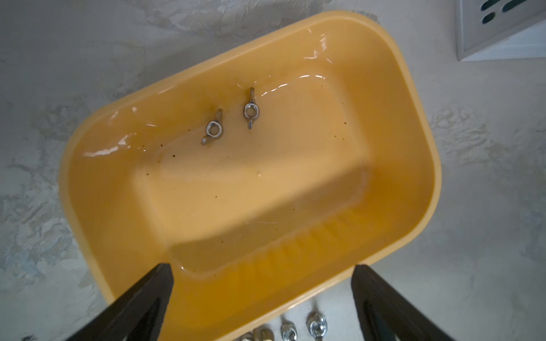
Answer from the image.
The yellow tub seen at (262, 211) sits 19 centimeters from the camera.
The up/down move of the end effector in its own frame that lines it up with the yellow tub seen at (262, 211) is 3 centimeters down.
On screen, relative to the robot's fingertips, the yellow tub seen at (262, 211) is higher.
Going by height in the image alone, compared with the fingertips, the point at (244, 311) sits lower.
